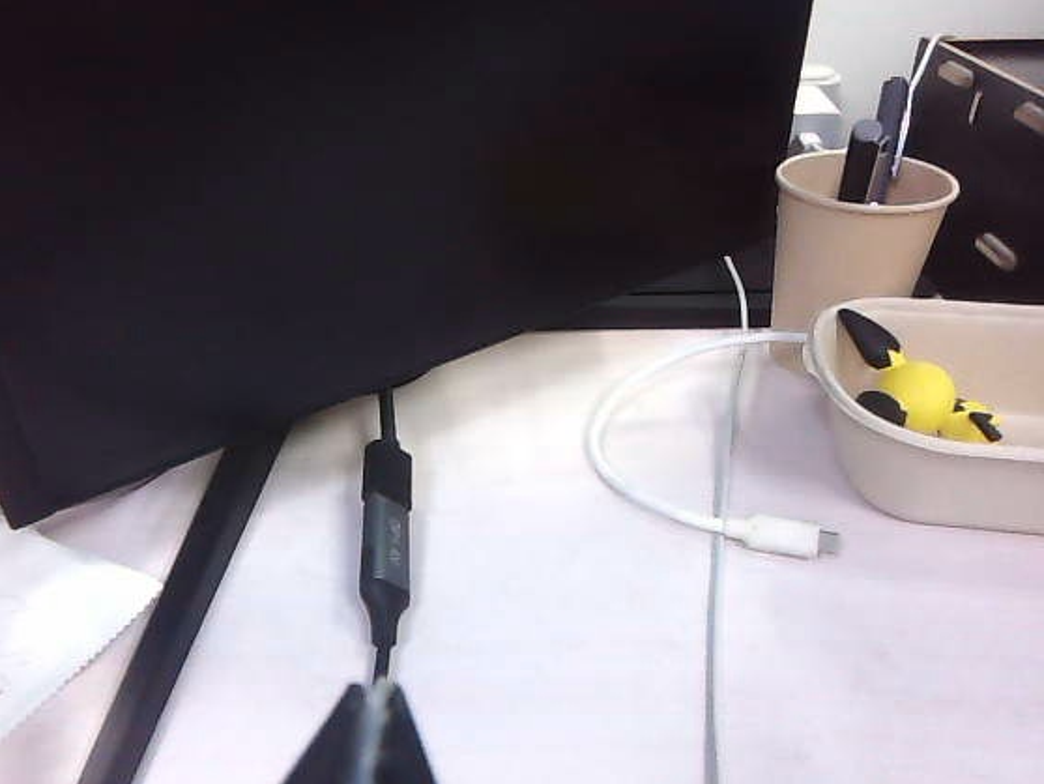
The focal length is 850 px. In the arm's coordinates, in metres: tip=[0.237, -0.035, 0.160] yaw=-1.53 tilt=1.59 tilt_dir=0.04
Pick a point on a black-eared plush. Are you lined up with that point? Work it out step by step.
Black-eared plush: at (913, 395)
Where the gripper would land if it went straight down: below the picture
Offset right in the picture ≈ 0.186 m
Offset up in the picture ≈ 0.232 m
Picture right, in the arm's axes = (cos(yaw), sin(yaw)) = (cos(-1.53), sin(-1.53)) = (0.041, -0.999)
Picture up, in the arm's axes = (-sin(yaw), cos(yaw)) = (0.999, 0.041)
Move = offset right · picture right + offset up · picture up = 0.186 · (0.041, -0.999) + 0.232 · (0.999, 0.041) = (0.239, -0.176) m
Target = tip + move = (0.237, -0.035) + (0.239, -0.176) = (0.476, -0.211) m
Distance to move = √(0.239² + (-0.176)²) = 0.297 m
Lined up (within 0.02 m)? 0.297 ≥ 0.02, so no
